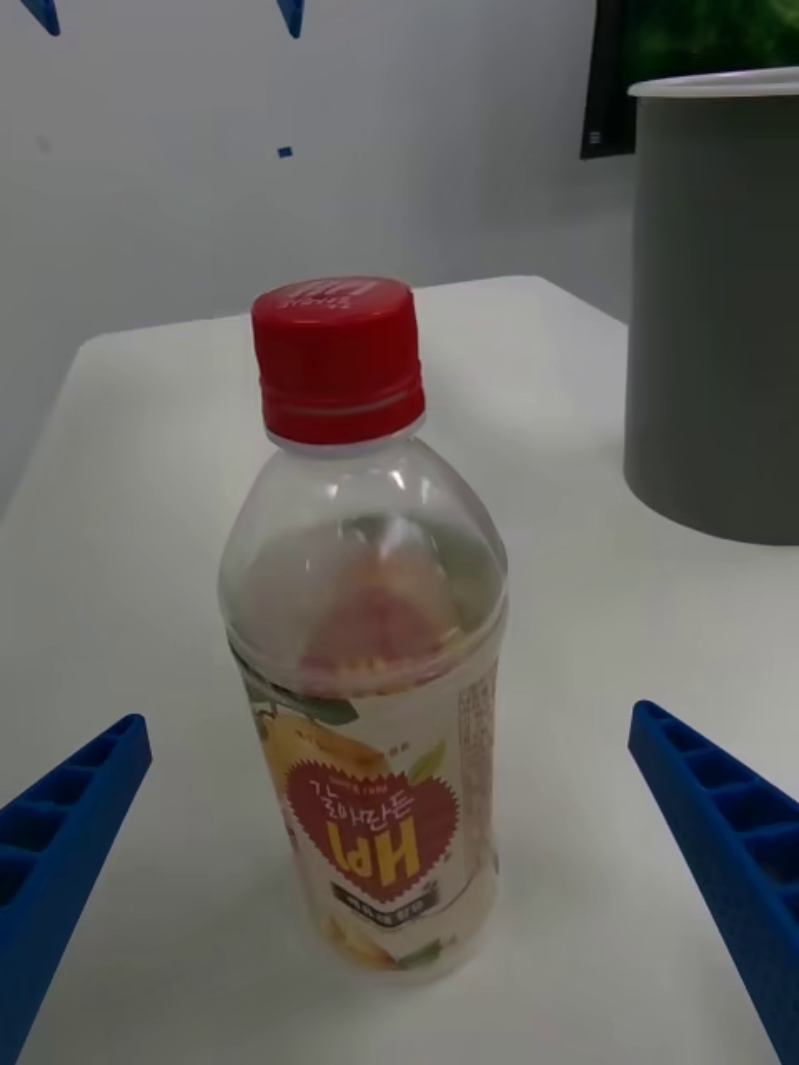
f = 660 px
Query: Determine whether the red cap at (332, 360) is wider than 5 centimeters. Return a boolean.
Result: False
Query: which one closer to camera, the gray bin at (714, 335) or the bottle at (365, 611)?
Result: The bottle.
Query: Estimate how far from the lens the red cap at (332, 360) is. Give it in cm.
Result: Roughly 11.0 centimeters.
